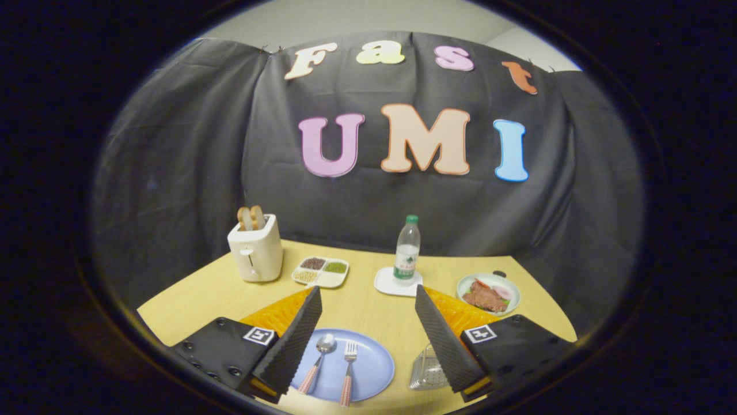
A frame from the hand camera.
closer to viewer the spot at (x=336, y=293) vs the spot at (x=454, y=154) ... the spot at (x=336, y=293)
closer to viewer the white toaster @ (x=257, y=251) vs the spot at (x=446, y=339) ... the spot at (x=446, y=339)
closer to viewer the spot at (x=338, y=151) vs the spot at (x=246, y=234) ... the spot at (x=246, y=234)
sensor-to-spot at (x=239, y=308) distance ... 32.8 centimetres
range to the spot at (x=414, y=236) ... 46.0 centimetres
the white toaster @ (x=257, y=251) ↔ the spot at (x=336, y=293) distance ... 24.8 centimetres
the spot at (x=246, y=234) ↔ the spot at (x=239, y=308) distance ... 22.9 centimetres
